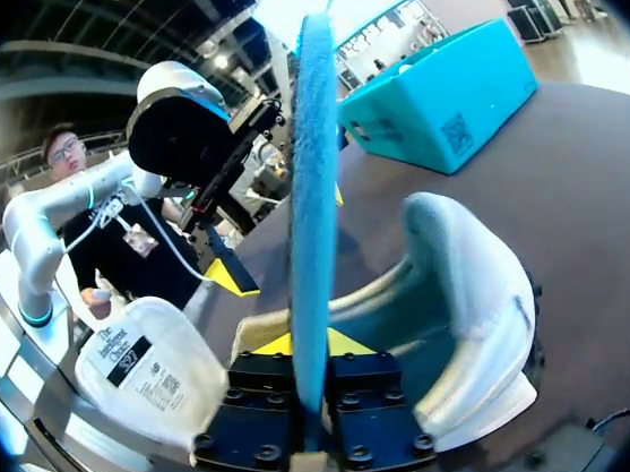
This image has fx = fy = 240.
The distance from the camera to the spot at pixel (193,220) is 189 mm.
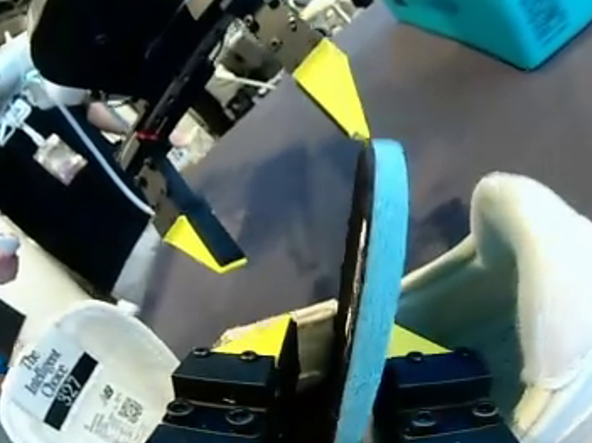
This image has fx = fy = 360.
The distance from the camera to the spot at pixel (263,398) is 76 mm.
